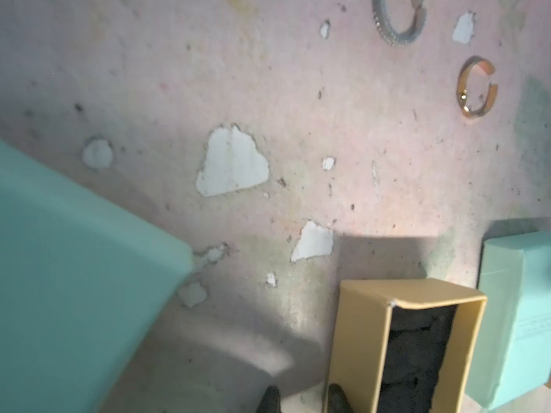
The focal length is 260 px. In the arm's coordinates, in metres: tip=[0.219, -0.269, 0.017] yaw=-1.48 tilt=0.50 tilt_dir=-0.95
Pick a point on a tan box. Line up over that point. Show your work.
Tan box: at (370, 299)
Going straight down, the gripper lands at: (299, 383)
Offset right in the image ≈ 0.017 m
Offset up in the image ≈ 0.035 m
Image right, in the arm's axes = (cos(yaw), sin(yaw)) = (cos(-1.48), sin(-1.48)) = (0.091, -0.996)
Image up, in the arm's axes = (-sin(yaw), cos(yaw)) = (0.996, 0.091)
Move = offset right × image right + offset up × image up = 0.017 × (0.091, -0.996) + 0.035 × (0.996, 0.091) = (0.036, -0.014) m
Target = tip + move = (0.219, -0.269) + (0.036, -0.014) = (0.255, -0.283) m
Distance to move = √(0.036² + (-0.014)²) = 0.039 m
Lined up already (within 0.02 m)? 0.039 ≥ 0.02, so no
